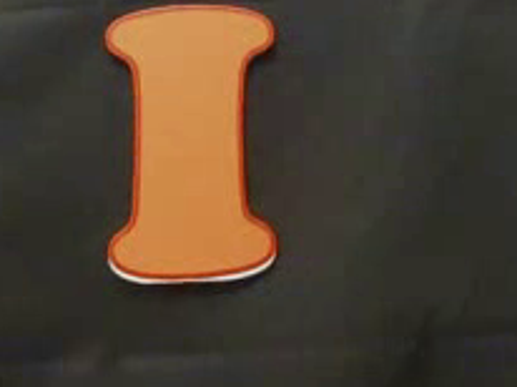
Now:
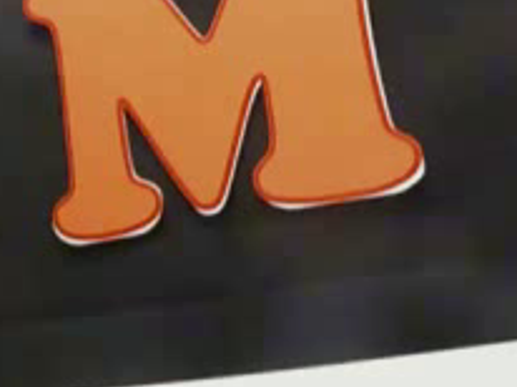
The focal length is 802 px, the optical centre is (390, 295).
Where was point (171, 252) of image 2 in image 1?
out of view
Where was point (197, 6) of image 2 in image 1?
out of view
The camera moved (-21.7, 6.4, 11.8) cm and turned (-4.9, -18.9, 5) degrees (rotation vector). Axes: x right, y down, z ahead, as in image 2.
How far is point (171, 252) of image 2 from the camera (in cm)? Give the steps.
In image 1: out of view, so can't triangulate
Depth by eye ≈ 74.9 cm
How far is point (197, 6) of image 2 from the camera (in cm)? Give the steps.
In image 1: out of view, so can't triangulate
Depth by eye ≈ 72.0 cm
